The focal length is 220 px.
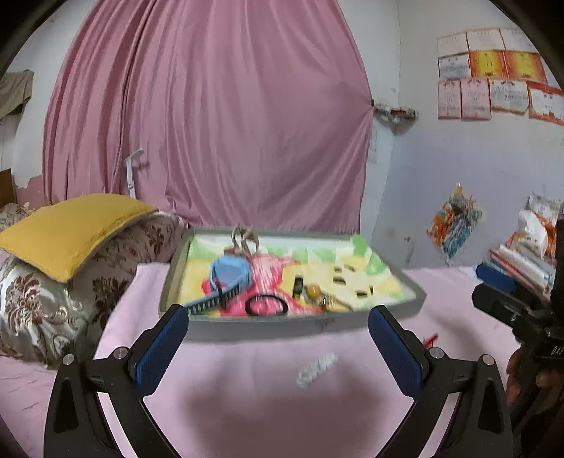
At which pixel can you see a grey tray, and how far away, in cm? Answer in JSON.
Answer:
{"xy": [246, 329], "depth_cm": 19.4}

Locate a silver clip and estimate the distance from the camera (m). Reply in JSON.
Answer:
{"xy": [243, 237], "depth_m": 0.325}

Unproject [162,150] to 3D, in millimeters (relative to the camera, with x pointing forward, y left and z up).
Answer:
(1096, 708, 578)

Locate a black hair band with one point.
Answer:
(266, 304)

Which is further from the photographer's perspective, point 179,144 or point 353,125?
point 353,125

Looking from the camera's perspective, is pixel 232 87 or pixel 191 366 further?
pixel 232 87

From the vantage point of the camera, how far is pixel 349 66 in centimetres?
99.2

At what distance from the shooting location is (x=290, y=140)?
1203mm

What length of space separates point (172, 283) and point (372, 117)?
1.54m

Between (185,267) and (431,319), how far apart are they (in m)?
0.40

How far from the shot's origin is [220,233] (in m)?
0.41

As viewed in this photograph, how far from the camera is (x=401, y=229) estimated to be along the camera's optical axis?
130.8 cm

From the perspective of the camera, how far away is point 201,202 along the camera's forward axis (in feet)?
4.21

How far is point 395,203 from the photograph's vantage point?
4.452 feet

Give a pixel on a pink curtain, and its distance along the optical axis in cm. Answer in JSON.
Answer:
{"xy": [211, 123], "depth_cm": 109.3}

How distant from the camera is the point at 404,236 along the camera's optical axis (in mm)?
1268

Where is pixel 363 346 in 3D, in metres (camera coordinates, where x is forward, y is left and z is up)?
(0.216, -0.097, -0.115)

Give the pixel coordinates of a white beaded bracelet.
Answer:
(315,368)

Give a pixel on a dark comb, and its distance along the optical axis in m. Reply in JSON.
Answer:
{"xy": [215, 299], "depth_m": 0.219}

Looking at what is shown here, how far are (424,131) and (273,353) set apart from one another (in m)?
1.49

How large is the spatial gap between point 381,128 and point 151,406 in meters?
1.72

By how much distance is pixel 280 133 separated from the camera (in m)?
1.18

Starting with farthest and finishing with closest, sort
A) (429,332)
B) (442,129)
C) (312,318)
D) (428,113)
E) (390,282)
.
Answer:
(428,113), (442,129), (390,282), (429,332), (312,318)
